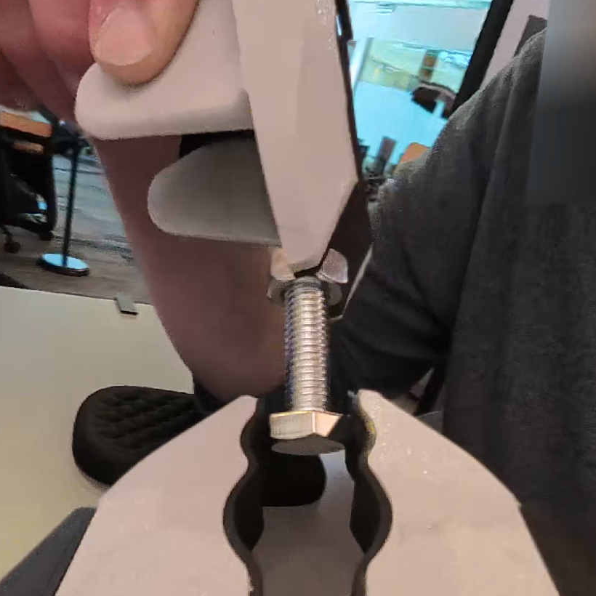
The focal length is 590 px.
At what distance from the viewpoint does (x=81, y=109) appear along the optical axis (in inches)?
5.77

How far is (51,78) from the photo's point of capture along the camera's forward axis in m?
0.178

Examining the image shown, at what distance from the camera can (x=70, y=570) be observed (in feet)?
0.245

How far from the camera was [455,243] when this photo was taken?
0.406 metres

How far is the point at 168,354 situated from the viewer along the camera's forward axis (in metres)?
0.594

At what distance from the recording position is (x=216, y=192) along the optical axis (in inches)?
6.98

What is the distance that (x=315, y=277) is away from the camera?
128 mm
